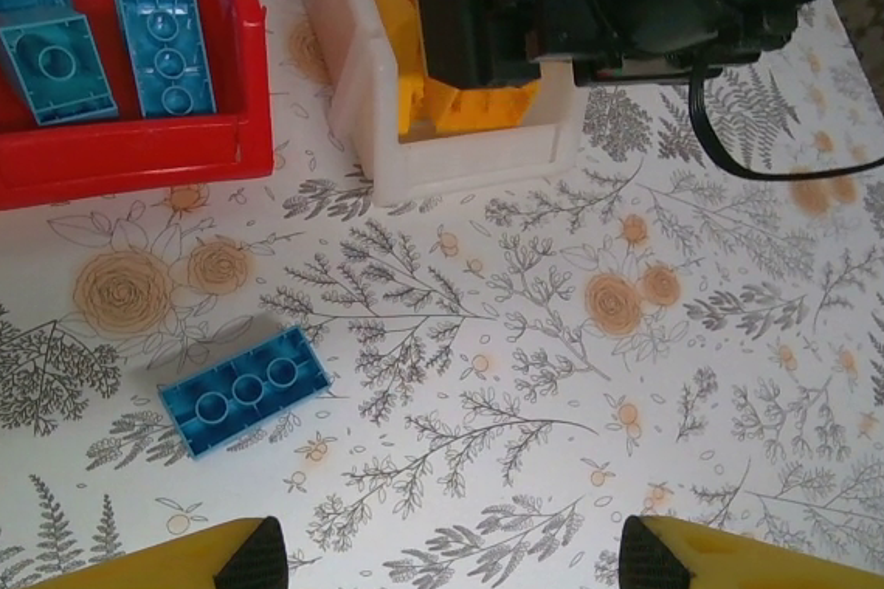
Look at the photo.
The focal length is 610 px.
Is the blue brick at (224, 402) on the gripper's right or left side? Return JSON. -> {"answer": "left"}
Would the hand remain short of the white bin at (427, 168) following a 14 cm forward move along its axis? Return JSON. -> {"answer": true}
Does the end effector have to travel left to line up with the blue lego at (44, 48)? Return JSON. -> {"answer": true}
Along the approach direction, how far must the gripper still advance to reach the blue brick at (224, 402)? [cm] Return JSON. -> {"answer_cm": 14.1}
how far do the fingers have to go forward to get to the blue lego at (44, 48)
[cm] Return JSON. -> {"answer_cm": 18.8}
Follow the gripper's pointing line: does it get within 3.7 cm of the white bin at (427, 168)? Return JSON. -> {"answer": true}
